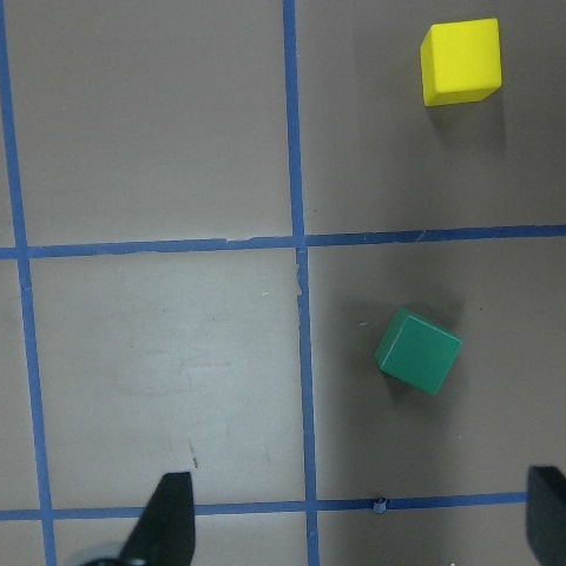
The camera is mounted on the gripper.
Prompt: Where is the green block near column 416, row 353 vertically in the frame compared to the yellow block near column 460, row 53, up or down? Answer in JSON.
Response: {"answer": "down"}

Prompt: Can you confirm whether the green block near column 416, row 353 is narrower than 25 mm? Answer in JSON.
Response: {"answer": false}

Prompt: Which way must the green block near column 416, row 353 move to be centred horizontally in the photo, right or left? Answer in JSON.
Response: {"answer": "left"}

